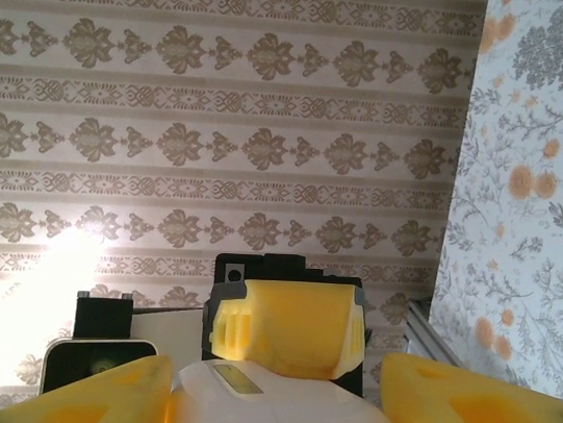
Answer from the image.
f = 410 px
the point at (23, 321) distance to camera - 707 mm
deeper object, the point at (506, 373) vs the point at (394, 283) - The point at (394, 283)
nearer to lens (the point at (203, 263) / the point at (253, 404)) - The point at (253, 404)
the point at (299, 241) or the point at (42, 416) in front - The point at (42, 416)
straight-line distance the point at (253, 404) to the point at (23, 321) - 790 mm
